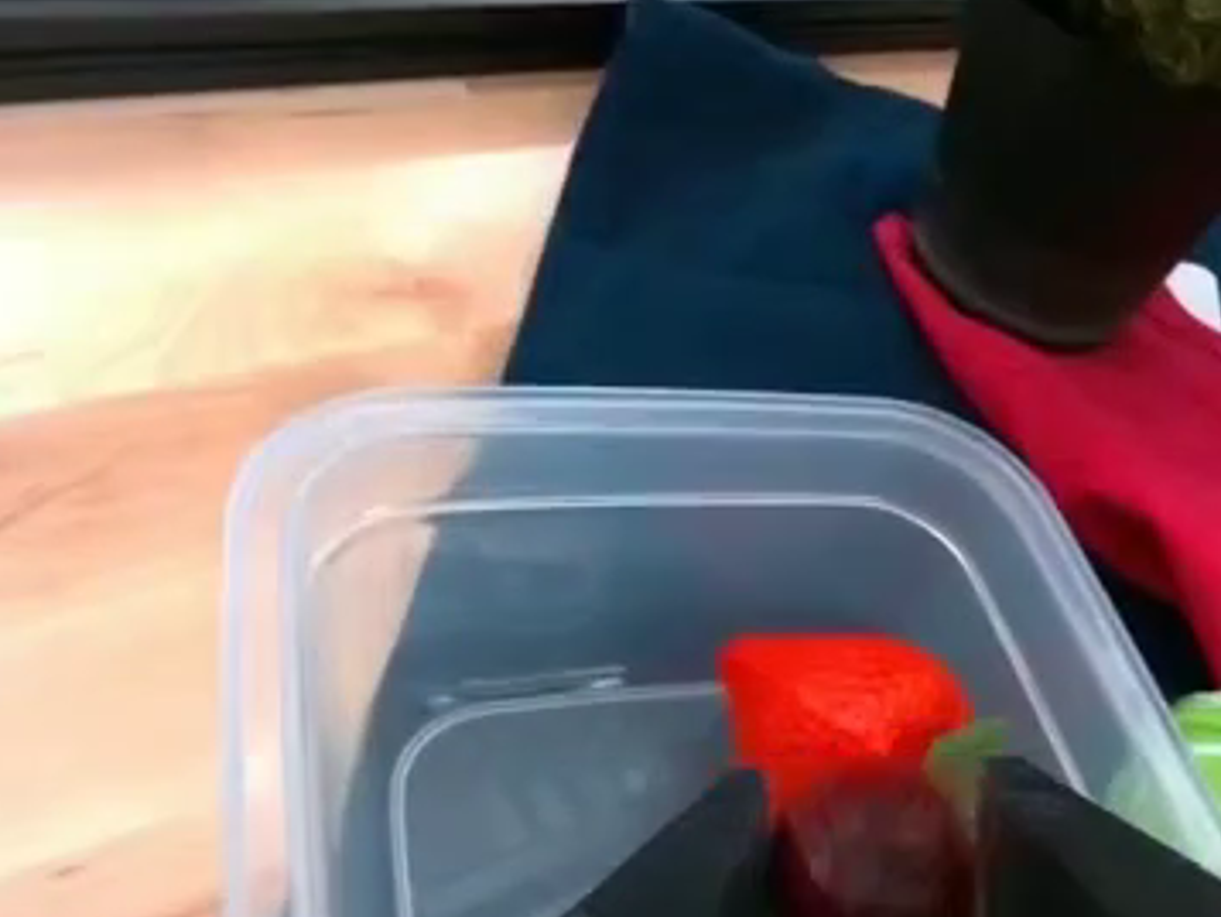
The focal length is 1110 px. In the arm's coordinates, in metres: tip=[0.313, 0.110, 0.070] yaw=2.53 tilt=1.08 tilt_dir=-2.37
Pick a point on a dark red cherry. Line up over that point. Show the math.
Dark red cherry: pixel (880, 870)
Going straight down, the gripper lands at: (869, 809)
Error right in the image ≈ -0.002 m
Error up in the image ≈ -0.009 m
Image right, in the arm's axes = (cos(yaw), sin(yaw)) = (cos(2.53), sin(2.53)) = (-0.819, 0.574)
Image up, in the arm's axes = (-sin(yaw), cos(yaw)) = (-0.574, -0.819)
Move = error right × image right + error up × image up = -0.002 × (-0.819, 0.574) + (-0.009) × (-0.574, -0.819) = (0.007, 0.006) m
Goal = tip + move = (0.313, 0.110) + (0.007, 0.006) = (0.320, 0.116) m
Distance to move = √(0.007² + 0.006²) = 0.009 m
Lined up before moving (within 0.02 m)? 0.009 < 0.02, so yes
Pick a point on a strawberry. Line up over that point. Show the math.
Strawberry: pixel (836, 703)
Going straight down, the gripper lands at: (869, 809)
Error right in the image ≈ 0.010 m, after correcting for the viewing angle (in raw pixels, the point is left of the landing spot)
Error up in the image ≈ 0.036 m
Image right, in the arm's axes = (cos(yaw), sin(yaw)) = (cos(2.53), sin(2.53)) = (-0.819, 0.574)
Image up, in the arm's axes = (-sin(yaw), cos(yaw)) = (-0.574, -0.819)
Move = error right × image right + error up × image up = 0.010 × (-0.819, 0.574) + 0.036 × (-0.574, -0.819) = (-0.029, -0.024) m
Goal = tip + move = (0.313, 0.110) + (-0.029, -0.024) = (0.284, 0.086) m
Distance to move = √((-0.029)² + (-0.024)²) = 0.038 m
Lined up before moving (within 0.02 m)? 0.038 ≥ 0.02, so no
